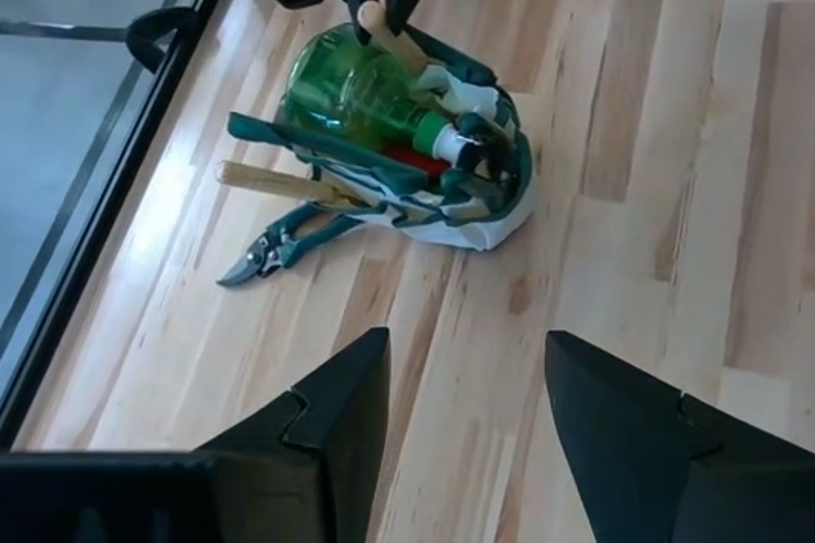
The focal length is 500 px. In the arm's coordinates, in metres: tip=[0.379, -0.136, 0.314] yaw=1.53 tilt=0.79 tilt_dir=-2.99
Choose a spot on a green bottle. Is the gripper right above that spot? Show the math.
Green bottle: pixel (350, 100)
Going straight down, the gripper lands at: (512, 456)
Gap right in the picture ≈ -0.089 m
Gap up in the picture ≈ 0.223 m
Picture right, in the arm's axes = (cos(yaw), sin(yaw)) = (cos(1.53), sin(1.53)) = (0.041, 0.999)
Picture up, in the arm's axes = (-sin(yaw), cos(yaw)) = (-0.999, 0.041)
Move = gap right × picture right + gap up × picture up = -0.089 × (0.041, 0.999) + 0.223 × (-0.999, 0.041) = (-0.226, -0.080) m
Goal = tip + move = (0.379, -0.136) + (-0.226, -0.080) = (0.153, -0.216) m
Length of the move = √((-0.226)² + (-0.080)²) = 0.240 m
Lined up (within 0.02 m)? 0.240 ≥ 0.02, so no
